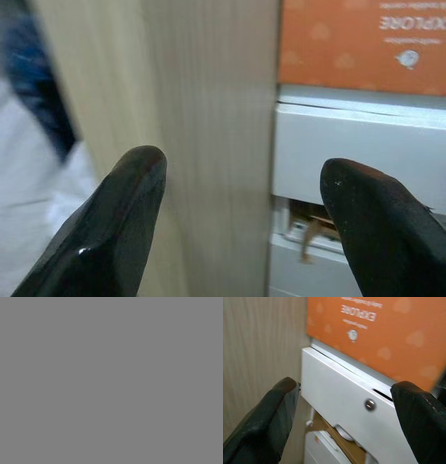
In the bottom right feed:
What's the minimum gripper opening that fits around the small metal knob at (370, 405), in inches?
0.8 inches
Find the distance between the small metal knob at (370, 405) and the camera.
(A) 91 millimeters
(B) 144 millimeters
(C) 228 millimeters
C
